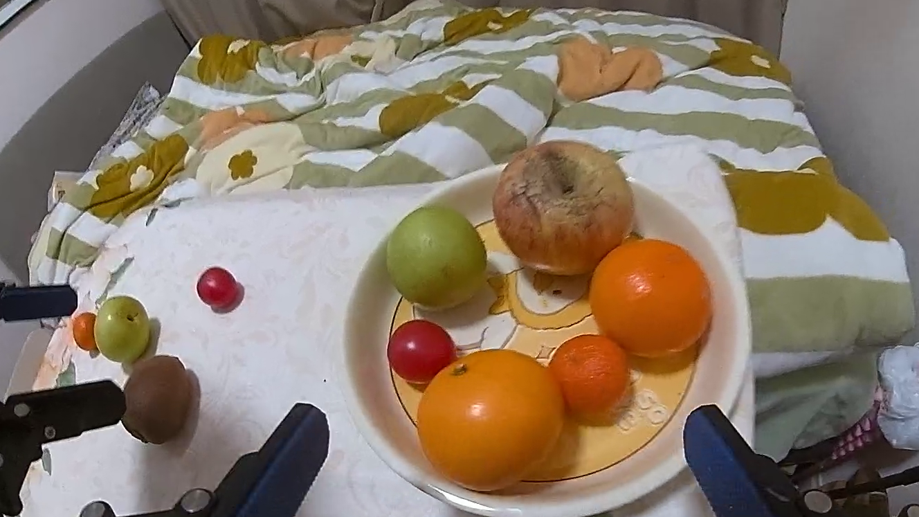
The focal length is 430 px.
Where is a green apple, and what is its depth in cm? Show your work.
Position in the image: (437, 257)
Opposite edges: (404, 218), (468, 301)
Size in pixels = √((468 − 404)² + (301 − 218)²) = 105 px
Physical size ≈ 5.3 cm
Distance from the camera = focal length × physical size / size in pixels = 430 × 5.3 / 105 = 21.7 cm
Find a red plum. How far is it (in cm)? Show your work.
Position in the image: (421, 351)
Opposite edges: (393, 373), (442, 328)
Size in pixels = √((442 − 393)² + (373 − 328)²) = 67 px
Physical size ≈ 3.2 cm
Distance from the camera = focal length × physical size / size in pixels = 430 × 3.2 / 67 = 20.5 cm
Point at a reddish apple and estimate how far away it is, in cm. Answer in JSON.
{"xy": [562, 207], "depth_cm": 19.1}
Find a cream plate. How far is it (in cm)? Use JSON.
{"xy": [724, 261], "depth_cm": 19.2}
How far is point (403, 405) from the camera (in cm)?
19.8
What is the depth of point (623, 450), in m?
0.173
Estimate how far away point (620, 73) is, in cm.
69.8
